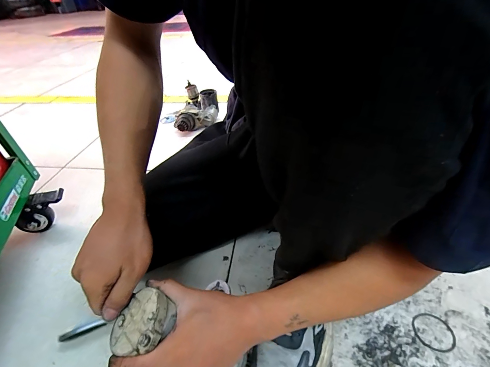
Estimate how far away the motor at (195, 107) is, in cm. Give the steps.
Edges: (195, 85), (180, 131)
Actual size ≈ 19.5 cm
Size in the image = √((195 − 180)² + (131 − 85)²) = 48 px
Focal length ≈ 260 px
Distance = focal length × actual size ÷ size in the image = 260 × 19.5 ÷ 48 = 105.6 cm
